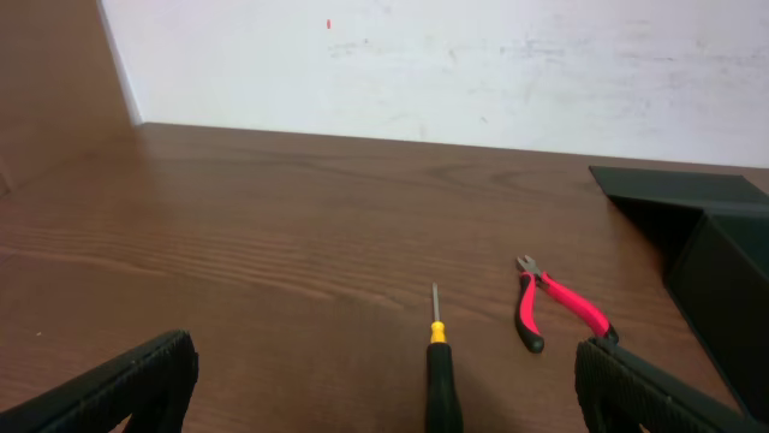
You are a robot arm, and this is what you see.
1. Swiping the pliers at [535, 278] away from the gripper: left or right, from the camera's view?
right
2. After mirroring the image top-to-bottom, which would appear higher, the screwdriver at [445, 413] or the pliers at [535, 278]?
the screwdriver
